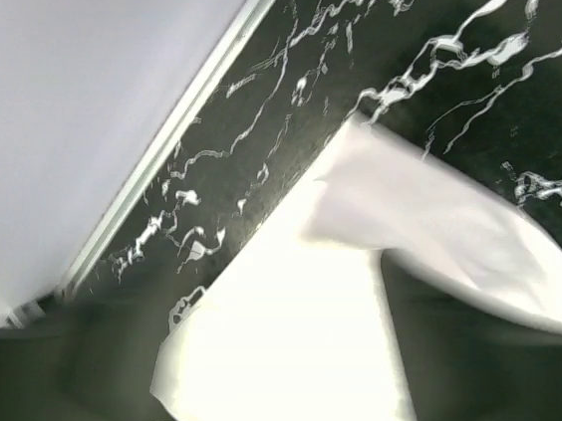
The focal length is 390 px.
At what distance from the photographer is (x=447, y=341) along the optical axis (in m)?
0.087

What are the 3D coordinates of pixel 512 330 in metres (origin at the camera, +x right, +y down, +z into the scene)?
(0.047, 0.025, 0.078)

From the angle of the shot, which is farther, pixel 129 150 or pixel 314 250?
pixel 129 150

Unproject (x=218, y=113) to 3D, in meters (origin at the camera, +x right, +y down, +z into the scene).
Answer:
(-0.049, -0.076, 0.304)

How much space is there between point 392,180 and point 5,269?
0.345 m

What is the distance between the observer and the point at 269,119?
291mm

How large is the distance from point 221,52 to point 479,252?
235mm

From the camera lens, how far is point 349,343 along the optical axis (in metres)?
0.305

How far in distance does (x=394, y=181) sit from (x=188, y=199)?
0.169 m

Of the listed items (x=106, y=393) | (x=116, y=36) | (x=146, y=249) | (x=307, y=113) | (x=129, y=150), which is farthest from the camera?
(x=146, y=249)

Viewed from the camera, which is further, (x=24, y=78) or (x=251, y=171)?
(x=251, y=171)

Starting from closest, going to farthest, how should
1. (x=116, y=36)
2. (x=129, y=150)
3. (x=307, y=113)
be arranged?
1. (x=116, y=36)
2. (x=307, y=113)
3. (x=129, y=150)

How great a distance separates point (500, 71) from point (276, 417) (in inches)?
12.68

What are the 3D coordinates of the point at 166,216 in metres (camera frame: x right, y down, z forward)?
(-0.100, 0.005, 0.342)

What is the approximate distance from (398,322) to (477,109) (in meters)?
0.177

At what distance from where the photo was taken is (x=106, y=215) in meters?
0.365

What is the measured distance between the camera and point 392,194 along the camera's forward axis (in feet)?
0.889

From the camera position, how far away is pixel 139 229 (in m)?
0.355

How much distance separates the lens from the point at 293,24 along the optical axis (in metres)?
0.271

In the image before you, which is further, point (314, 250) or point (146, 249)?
point (146, 249)

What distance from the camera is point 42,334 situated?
65 mm

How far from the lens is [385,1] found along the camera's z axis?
0.812 feet

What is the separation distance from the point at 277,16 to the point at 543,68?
0.174 metres
